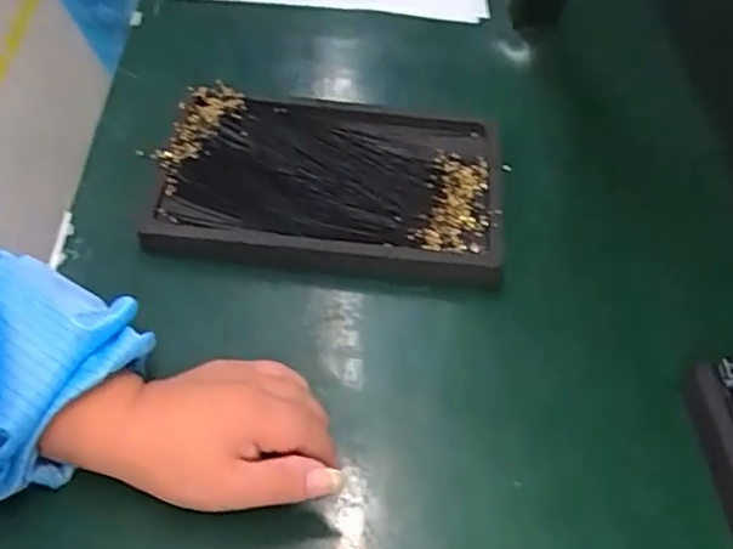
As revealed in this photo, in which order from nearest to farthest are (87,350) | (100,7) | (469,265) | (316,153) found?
(87,350)
(469,265)
(316,153)
(100,7)

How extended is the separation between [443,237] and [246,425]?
0.654 feet

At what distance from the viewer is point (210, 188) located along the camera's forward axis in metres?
0.51

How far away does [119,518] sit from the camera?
37.3 centimetres

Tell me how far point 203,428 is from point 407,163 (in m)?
0.26

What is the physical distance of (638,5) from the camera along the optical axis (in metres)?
1.16

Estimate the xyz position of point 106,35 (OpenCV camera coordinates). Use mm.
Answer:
(-361, -331, 992)

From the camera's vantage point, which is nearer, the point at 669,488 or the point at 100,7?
the point at 669,488

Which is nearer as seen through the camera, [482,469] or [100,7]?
[482,469]

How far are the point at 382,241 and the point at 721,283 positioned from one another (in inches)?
26.98

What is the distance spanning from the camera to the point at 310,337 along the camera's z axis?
0.45 m

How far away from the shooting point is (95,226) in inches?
19.14

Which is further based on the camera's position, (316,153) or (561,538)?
(316,153)

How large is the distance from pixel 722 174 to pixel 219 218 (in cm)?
63.2

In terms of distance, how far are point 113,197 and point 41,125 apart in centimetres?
199.6

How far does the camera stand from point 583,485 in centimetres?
40.0

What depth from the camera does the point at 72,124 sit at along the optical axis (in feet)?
7.35

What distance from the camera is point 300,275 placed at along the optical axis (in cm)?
47.8

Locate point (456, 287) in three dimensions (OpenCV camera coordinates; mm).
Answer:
(61, 9, 480)

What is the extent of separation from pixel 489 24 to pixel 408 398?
1.339ft

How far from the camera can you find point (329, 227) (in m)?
0.49

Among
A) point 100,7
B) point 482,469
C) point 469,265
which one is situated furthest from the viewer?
point 100,7

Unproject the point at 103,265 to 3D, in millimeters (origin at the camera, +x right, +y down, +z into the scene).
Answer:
(-177, -6, 481)
